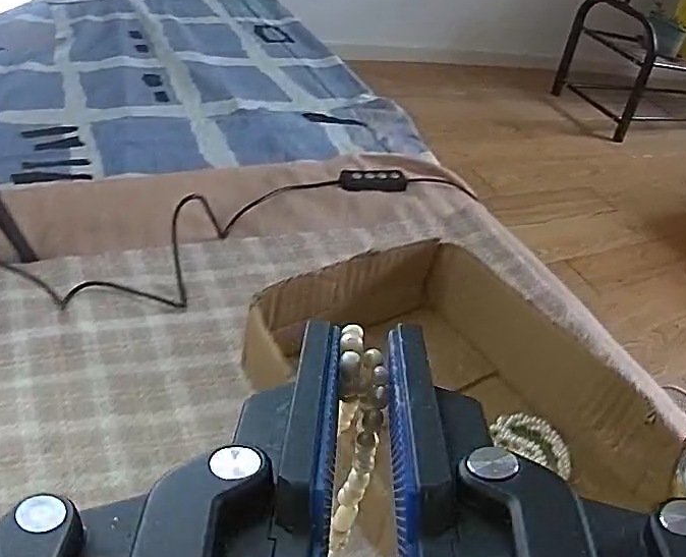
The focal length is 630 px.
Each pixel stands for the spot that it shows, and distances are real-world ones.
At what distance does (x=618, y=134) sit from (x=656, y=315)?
0.819 m

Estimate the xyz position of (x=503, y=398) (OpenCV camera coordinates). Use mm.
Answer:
(109, 85, 420)

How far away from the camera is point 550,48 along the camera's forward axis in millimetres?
2063

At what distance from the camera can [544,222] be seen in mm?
1272

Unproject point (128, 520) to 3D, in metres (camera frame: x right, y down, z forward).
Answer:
(-0.027, 0.032, 0.073)

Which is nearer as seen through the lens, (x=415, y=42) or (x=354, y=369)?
(x=354, y=369)

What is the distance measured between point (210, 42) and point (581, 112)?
1.356 metres

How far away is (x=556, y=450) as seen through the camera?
37.7 centimetres

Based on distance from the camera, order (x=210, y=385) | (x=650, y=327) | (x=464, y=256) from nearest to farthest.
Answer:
(x=210, y=385)
(x=464, y=256)
(x=650, y=327)

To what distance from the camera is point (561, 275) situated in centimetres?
113.5

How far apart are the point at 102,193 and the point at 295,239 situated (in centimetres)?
17.4

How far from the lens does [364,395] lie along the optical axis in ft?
0.392

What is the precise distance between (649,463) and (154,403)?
308mm

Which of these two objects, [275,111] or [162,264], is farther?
[275,111]

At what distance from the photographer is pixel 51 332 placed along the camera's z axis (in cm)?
39.0

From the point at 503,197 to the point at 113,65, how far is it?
2.856 feet

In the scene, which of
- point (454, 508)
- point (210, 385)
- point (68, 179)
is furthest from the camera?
point (68, 179)

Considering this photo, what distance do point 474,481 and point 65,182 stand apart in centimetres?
52.1

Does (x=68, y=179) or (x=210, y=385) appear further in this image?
(x=68, y=179)

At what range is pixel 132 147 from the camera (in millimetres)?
613

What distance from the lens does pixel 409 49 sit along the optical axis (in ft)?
6.081

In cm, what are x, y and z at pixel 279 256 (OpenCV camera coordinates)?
(-5.1, -1.8, 50.0)

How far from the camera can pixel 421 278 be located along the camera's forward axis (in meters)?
0.463
